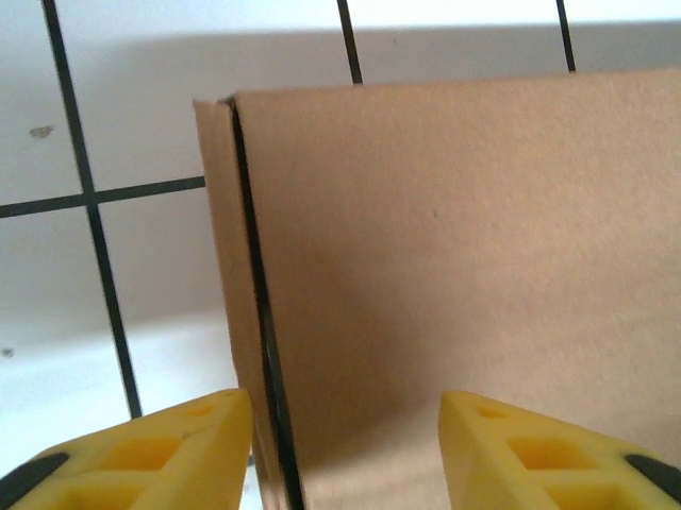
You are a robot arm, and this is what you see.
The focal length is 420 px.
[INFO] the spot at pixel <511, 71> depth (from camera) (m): 0.177
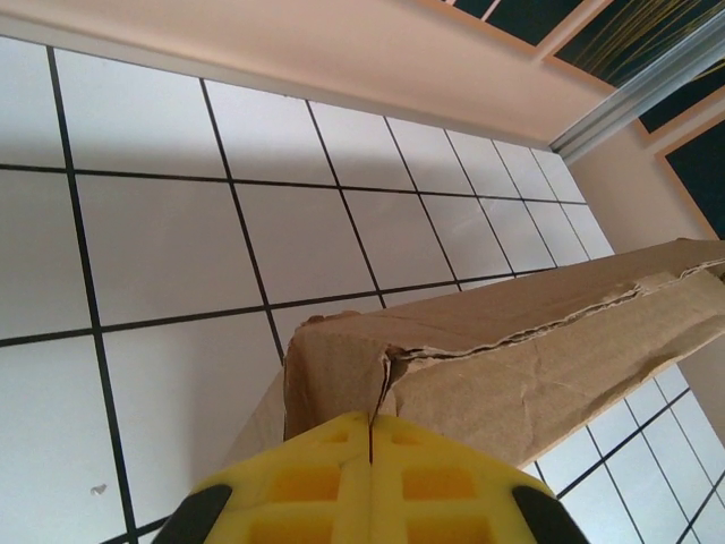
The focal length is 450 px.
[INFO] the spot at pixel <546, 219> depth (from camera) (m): 0.597
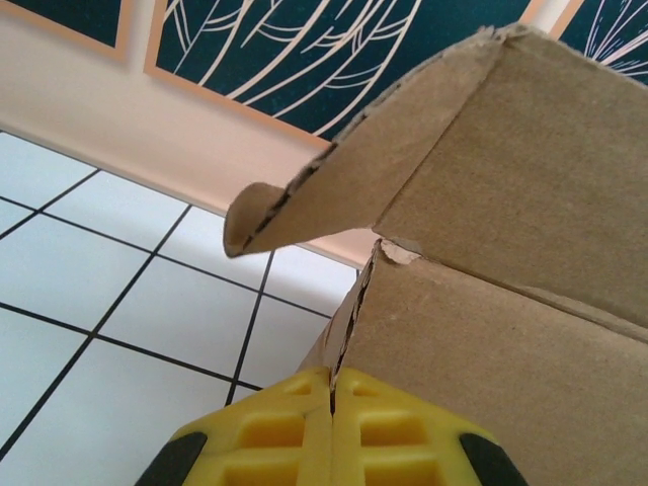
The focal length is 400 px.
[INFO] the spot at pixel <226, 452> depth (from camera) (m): 0.060
